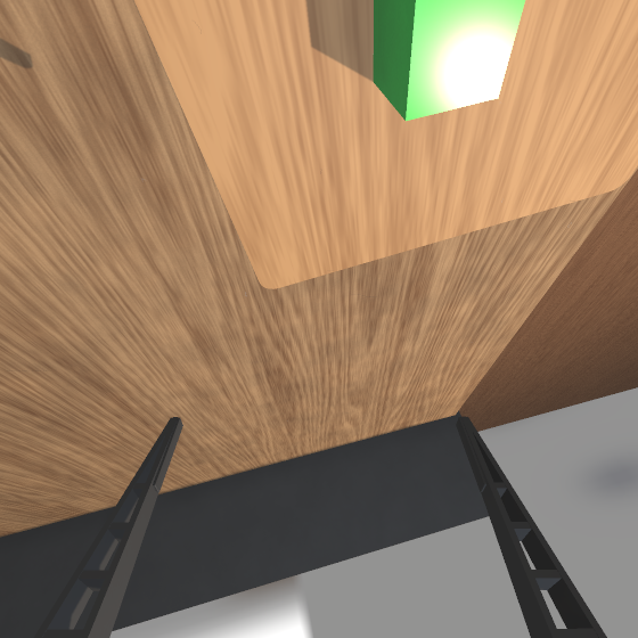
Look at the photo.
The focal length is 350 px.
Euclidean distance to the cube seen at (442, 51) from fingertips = 6 in
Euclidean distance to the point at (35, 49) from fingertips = 8 in
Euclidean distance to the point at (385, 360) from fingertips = 14 in
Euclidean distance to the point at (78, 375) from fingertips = 12 in
